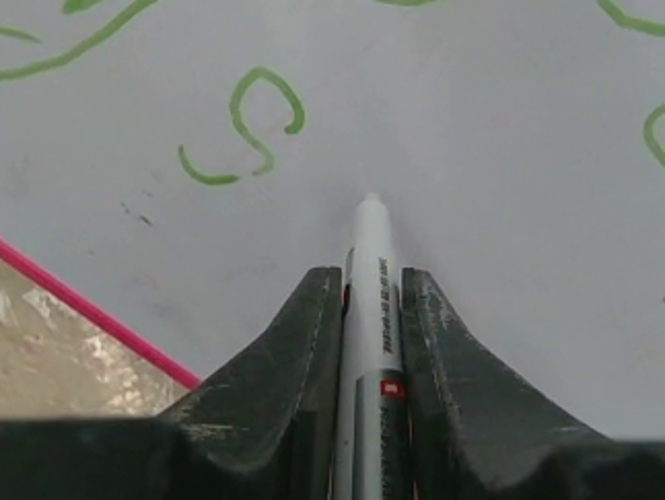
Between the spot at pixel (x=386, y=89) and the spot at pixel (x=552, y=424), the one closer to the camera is the spot at pixel (x=552, y=424).
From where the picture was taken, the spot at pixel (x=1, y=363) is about 28 centimeters away.
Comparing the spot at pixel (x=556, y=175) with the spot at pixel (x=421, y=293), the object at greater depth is the spot at pixel (x=556, y=175).
